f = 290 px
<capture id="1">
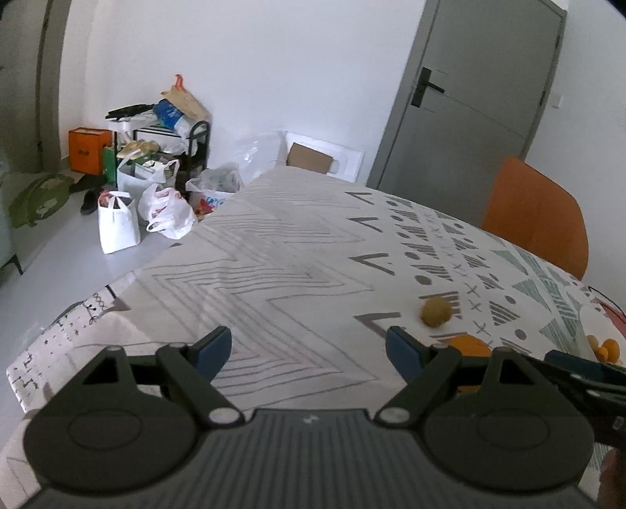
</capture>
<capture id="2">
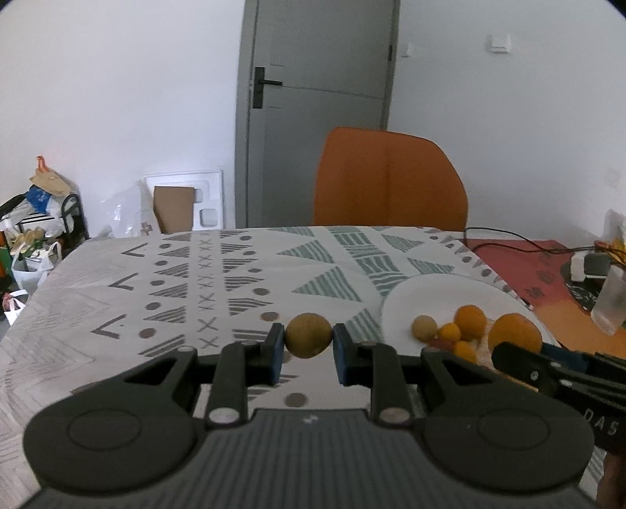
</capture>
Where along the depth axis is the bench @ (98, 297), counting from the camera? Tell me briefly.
The bench @ (98, 297) appears at a camera distance of 0.29 m.

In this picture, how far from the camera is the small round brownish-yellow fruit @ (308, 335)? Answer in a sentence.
The camera depth at the small round brownish-yellow fruit @ (308, 335) is 0.14 m.

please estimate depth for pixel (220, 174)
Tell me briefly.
The camera is separated from pixel (220, 174) by 1.53 m.

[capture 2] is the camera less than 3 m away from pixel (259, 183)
Yes

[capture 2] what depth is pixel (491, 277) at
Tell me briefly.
Pixel (491, 277) has a depth from the camera of 0.38 m.

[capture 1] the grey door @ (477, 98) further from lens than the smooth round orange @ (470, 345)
Yes

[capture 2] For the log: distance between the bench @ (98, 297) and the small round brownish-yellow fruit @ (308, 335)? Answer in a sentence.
The straight-line distance between the bench @ (98, 297) and the small round brownish-yellow fruit @ (308, 335) is 0.30 m.

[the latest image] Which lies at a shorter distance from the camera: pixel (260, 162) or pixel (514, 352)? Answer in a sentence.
Of pixel (260, 162) and pixel (514, 352), the shallower in depth is pixel (514, 352).

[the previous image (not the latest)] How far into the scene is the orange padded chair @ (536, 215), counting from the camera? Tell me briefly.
The depth of the orange padded chair @ (536, 215) is 0.67 m.

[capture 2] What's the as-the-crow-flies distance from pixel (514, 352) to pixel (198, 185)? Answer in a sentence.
Pixel (198, 185) lies at a distance from pixel (514, 352) of about 1.65 m.

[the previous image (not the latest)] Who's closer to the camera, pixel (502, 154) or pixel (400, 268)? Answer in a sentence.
Between pixel (502, 154) and pixel (400, 268), the lens is nearest to pixel (400, 268).

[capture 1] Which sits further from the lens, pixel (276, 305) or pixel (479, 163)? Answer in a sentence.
As for pixel (479, 163) and pixel (276, 305), the farther away is pixel (479, 163).

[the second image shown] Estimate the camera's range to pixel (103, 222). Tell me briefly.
The z-distance from the camera to pixel (103, 222) is 1.45 m.

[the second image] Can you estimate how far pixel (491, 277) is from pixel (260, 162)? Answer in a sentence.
A straight line from pixel (260, 162) to pixel (491, 277) would be 1.43 m long.

